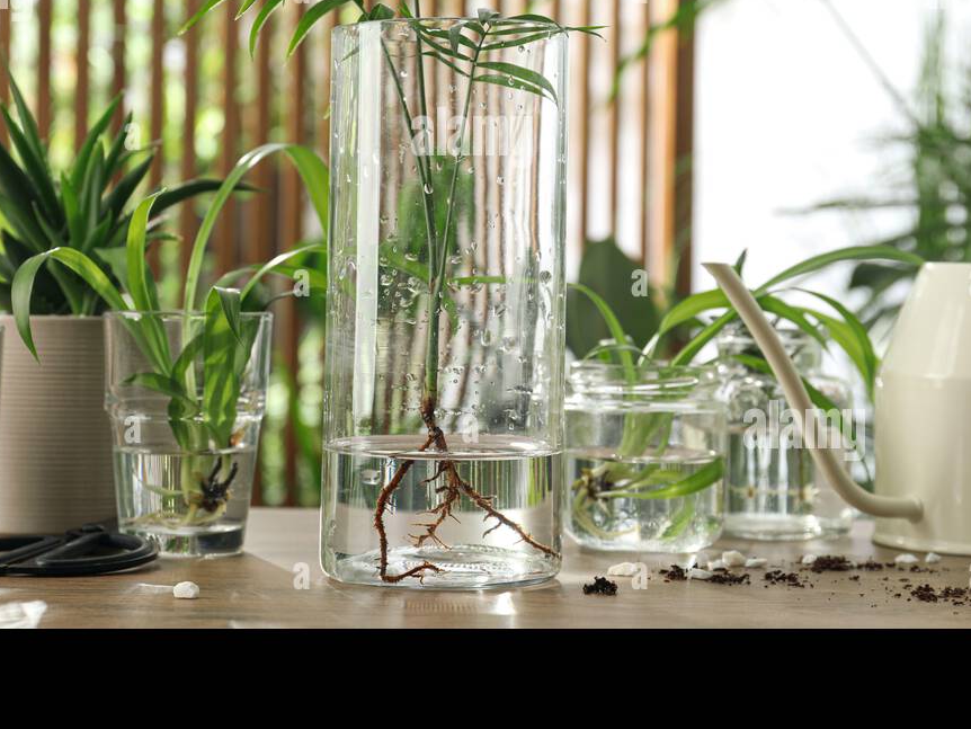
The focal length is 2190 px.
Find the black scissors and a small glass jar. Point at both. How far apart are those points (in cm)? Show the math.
Black scissors: pixel (47, 553), depth ≈ 92.0 cm
Small glass jar: pixel (185, 425), depth ≈ 95.1 cm
Offset in the image plane ≈ 7.4 cm
Depth offset = 95.1 - 92.0 = 3.1 cm
Straight-line distance = √(offset in the image plane² + depth offset²) = √(7.4² + 3.1²) = 8.0 cm
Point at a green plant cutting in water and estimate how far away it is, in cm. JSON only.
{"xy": [412, 101], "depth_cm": 90.5}
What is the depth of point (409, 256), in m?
0.90
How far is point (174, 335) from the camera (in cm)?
96.3
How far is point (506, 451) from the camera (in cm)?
89.2
